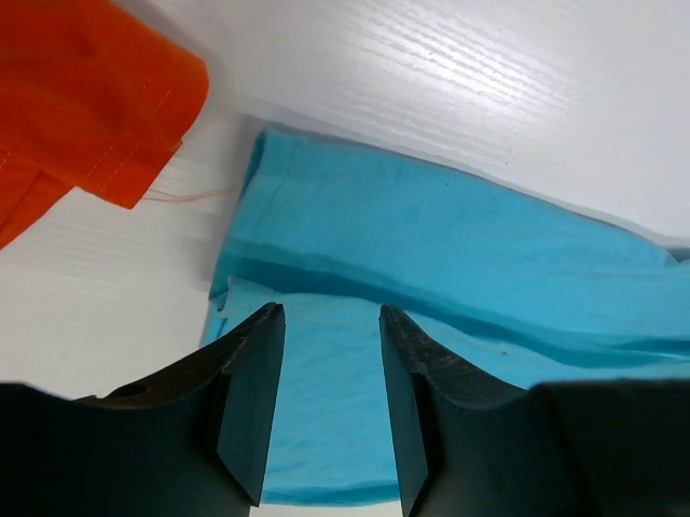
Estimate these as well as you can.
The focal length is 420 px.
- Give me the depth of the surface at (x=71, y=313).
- 210 millimeters or so.
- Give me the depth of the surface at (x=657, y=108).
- 222 millimeters or so.
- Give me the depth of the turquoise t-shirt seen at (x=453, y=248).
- 238 millimeters or so.
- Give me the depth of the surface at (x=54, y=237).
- 187 millimeters or so.
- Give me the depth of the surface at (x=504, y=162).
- 219 millimeters or so.
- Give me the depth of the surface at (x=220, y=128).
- 178 millimeters or so.
